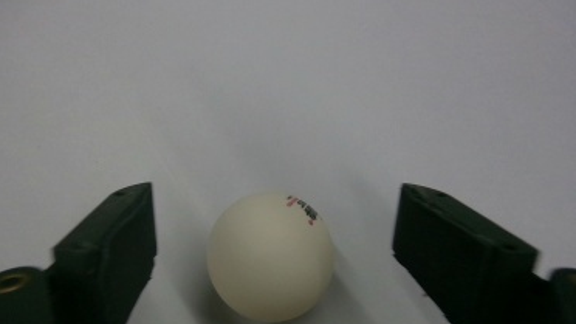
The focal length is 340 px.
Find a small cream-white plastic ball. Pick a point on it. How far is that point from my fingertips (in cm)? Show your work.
Where the fingertips would meet: pixel (273, 202), depth ≈ 11.2 cm
Small cream-white plastic ball: pixel (271, 255), depth ≈ 9.2 cm
Forward = object depth - fingertip depth = 9.2 - 11.2 = -2.0 cm
Right of the fingertips ≈ -0.2 cm
Down from the fingertips ≈ 1.3 cm
Straight-line distance = sqrt(forward^2 + right^2 + down^2) = sqrt((-2.0)^2 + (-0.2)^2 + 1.3^2) = 2.4 cm
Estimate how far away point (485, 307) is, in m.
0.066
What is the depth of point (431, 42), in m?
0.179
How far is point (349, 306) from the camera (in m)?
0.118
